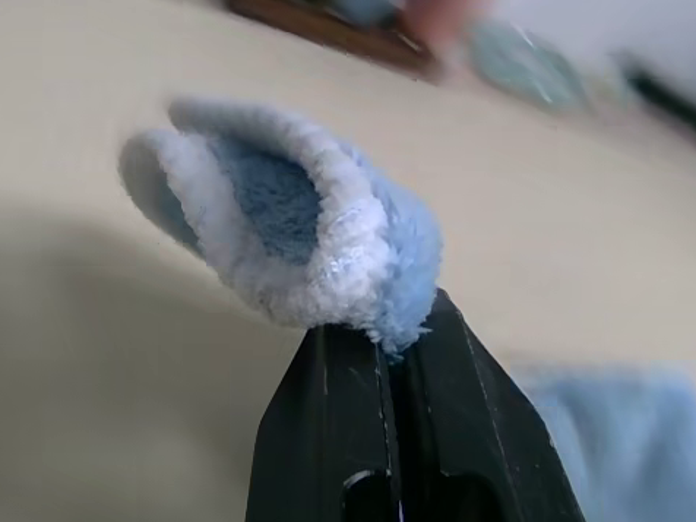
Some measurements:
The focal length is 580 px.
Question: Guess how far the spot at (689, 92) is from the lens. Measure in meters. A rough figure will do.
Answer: ~0.80 m

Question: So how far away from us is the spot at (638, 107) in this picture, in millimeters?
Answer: ~805 mm

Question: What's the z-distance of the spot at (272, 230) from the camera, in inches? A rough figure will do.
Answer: ~4 in

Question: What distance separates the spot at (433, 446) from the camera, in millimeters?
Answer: ~63 mm

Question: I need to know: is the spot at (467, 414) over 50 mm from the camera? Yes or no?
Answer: yes

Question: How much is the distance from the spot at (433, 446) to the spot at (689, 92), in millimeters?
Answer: ~905 mm

